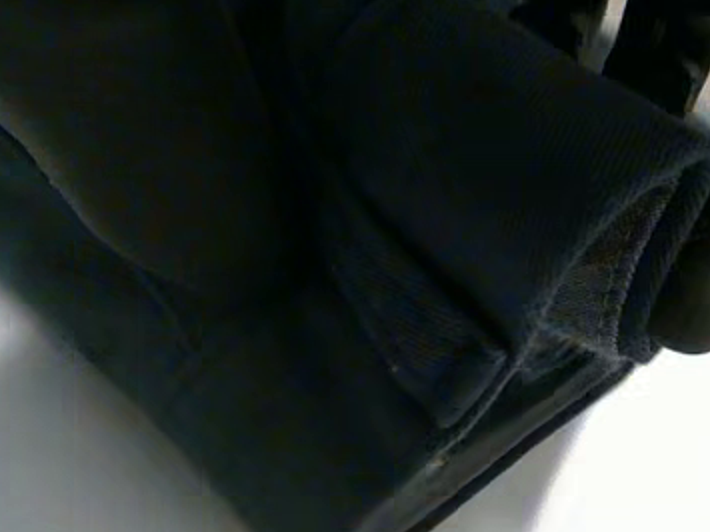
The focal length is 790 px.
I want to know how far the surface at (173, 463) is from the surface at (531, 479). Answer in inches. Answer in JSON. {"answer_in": 3.3}
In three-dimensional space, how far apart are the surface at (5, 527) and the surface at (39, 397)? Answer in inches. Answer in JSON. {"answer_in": 1.0}
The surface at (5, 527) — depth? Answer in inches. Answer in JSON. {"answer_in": 4.8}
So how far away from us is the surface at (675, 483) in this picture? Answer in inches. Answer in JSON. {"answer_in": 8.1}
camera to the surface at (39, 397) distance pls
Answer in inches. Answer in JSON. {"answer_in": 5.6}
